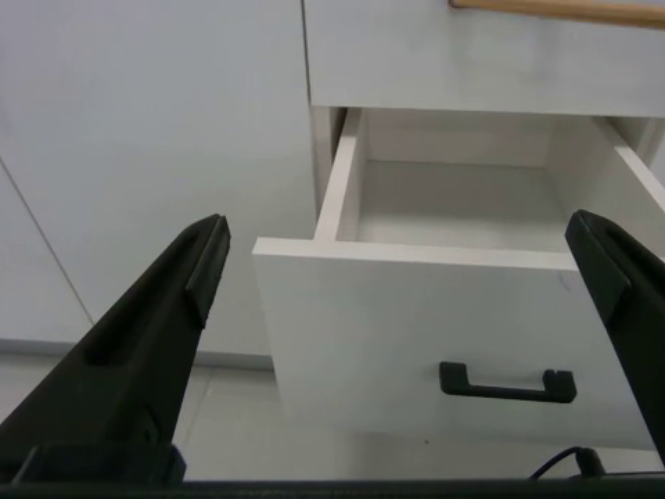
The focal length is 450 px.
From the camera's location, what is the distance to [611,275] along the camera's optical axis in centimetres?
10.2

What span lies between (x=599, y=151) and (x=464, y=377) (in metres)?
0.369

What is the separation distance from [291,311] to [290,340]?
0.033m

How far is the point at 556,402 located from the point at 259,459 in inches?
22.38

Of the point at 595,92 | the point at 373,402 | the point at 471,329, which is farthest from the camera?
the point at 595,92

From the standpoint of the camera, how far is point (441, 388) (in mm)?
327

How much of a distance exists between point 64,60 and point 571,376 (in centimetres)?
58.4

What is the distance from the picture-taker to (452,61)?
1.482ft

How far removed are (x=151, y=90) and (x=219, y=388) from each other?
1.803ft

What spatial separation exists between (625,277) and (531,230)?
21.14 inches

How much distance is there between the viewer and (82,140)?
1.884 ft

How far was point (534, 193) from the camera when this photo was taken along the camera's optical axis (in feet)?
2.177

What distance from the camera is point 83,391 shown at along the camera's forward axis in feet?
0.253

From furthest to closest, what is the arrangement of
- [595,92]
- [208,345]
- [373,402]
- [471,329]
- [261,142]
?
[208,345] > [261,142] > [595,92] > [373,402] > [471,329]

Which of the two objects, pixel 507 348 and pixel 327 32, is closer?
pixel 507 348

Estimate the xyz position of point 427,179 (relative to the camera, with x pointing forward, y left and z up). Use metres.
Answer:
(0.700, -0.148, 0.108)

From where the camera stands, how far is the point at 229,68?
49.1cm

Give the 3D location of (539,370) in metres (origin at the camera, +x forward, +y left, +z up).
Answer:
(0.327, -0.154, -0.091)

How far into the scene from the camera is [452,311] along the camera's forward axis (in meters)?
0.293

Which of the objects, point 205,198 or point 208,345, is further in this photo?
point 208,345

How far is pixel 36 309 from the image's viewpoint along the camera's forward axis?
0.798 metres

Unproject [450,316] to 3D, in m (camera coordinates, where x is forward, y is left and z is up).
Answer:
(0.297, -0.079, -0.045)

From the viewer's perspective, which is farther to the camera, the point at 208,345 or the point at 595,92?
the point at 208,345
